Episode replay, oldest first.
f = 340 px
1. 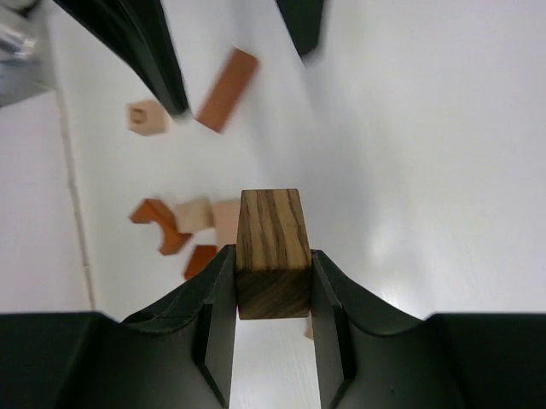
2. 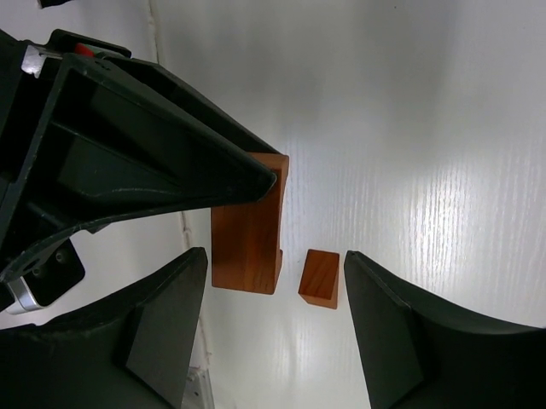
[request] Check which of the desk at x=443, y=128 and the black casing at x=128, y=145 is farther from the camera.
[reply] the desk
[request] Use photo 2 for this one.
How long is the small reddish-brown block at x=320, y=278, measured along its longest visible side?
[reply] ~4.8 centimeters
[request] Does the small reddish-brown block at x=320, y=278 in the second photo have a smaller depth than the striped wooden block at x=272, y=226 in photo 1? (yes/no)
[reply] no
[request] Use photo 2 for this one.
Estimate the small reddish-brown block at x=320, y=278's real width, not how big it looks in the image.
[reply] ~3.2 centimeters
